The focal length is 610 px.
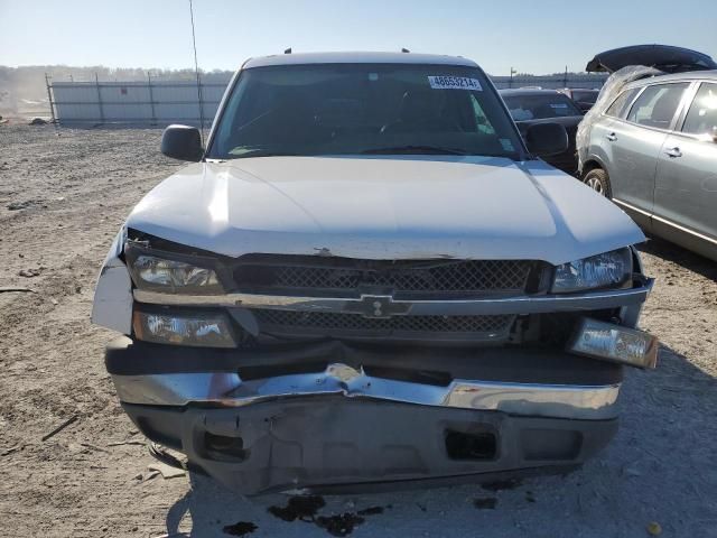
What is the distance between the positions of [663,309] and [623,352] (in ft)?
9.54

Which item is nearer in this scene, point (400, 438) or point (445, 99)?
point (400, 438)

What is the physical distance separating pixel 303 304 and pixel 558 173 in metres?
1.67

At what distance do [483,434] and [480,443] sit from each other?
0.08m

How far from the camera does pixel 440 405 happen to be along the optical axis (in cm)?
213

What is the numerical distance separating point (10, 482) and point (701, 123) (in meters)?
5.65

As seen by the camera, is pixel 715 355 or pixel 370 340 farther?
pixel 715 355

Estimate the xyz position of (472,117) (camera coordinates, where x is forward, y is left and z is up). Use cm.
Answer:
(371, -69, 93)

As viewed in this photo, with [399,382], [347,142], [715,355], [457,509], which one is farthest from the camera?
[715,355]

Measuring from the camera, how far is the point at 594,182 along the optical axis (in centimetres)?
691

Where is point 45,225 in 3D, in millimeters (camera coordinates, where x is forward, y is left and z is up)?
(7695, 3956, 545)

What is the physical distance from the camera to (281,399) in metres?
2.11

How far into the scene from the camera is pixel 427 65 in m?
3.91

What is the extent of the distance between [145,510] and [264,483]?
2.20ft

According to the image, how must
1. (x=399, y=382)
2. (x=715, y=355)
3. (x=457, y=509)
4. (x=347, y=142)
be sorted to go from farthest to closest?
(x=715, y=355), (x=347, y=142), (x=457, y=509), (x=399, y=382)

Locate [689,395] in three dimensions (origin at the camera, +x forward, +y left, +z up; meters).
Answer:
(3.48, -1.89, -0.72)

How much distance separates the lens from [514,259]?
213cm

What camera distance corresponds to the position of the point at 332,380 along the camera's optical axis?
2111 mm

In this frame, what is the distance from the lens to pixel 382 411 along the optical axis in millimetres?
2127

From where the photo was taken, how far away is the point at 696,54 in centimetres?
825

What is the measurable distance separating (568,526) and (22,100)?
302 ft

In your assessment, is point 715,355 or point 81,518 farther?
point 715,355

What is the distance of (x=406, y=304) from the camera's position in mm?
2123
